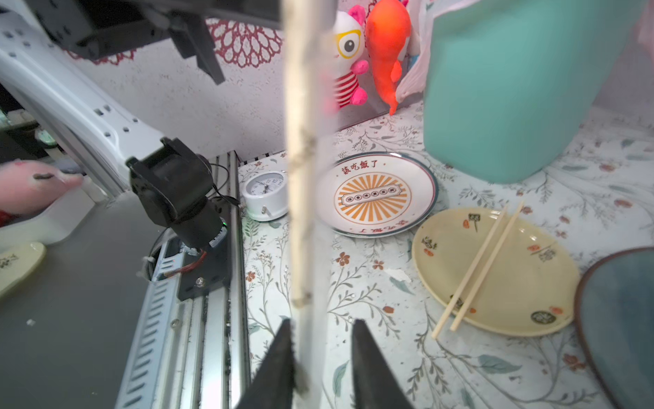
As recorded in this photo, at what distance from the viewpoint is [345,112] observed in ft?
1.991

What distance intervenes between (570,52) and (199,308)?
49.7cm

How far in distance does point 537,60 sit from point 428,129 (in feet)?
0.568

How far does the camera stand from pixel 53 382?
0.874 feet

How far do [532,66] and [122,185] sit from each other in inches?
31.79

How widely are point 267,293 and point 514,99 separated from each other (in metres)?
0.374

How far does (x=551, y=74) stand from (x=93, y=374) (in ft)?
1.956

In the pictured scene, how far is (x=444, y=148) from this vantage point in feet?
1.315

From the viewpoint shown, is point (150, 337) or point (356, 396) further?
point (150, 337)

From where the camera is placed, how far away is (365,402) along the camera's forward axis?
0.068m

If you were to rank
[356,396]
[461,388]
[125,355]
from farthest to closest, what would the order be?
[125,355]
[461,388]
[356,396]

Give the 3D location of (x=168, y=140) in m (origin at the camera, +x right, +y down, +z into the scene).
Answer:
(-0.202, -0.076, 0.292)

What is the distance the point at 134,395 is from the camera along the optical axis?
241 mm

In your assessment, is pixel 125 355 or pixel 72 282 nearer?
pixel 125 355

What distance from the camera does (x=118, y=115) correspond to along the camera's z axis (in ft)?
0.858

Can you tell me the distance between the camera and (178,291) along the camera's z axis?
0.316 metres

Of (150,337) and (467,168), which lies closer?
(150,337)

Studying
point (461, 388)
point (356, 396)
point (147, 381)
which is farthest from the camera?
point (147, 381)

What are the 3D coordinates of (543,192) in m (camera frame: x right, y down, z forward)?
(0.304, -0.016, 0.332)

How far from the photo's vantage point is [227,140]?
0.623 meters

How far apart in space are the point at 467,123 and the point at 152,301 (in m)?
0.504

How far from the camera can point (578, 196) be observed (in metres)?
0.317

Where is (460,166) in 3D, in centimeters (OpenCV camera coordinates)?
(22.2, -6.0, 39.1)
